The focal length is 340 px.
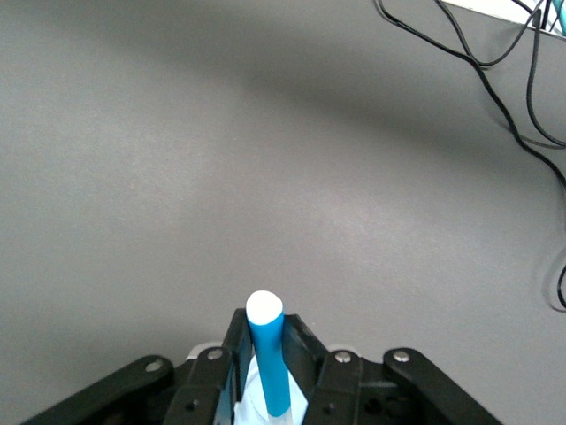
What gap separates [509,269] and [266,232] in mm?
256

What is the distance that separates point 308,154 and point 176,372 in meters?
0.292

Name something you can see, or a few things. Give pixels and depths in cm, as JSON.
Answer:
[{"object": "blue marker", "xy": [268, 363], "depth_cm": 15.4}]

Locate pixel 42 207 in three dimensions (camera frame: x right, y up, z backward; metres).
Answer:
(-0.251, 0.006, -0.351)

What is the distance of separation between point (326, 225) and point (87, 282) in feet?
0.806

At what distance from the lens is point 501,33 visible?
0.419m

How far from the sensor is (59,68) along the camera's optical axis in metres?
0.388

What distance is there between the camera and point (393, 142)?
15.01 inches

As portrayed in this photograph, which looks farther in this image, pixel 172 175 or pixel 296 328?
pixel 172 175

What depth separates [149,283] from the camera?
1.107ft

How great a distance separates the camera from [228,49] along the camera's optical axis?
0.401m

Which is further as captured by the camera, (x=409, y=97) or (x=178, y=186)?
(x=409, y=97)

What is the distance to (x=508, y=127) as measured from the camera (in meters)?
0.392

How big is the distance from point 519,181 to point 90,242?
46.3 cm

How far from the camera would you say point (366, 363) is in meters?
0.111

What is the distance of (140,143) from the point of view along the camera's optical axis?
1.216 ft

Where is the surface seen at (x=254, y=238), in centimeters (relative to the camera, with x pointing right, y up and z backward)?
(-3.2, -2.5, -35.1)

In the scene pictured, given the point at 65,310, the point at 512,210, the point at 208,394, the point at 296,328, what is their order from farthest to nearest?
the point at 512,210 > the point at 65,310 > the point at 296,328 > the point at 208,394
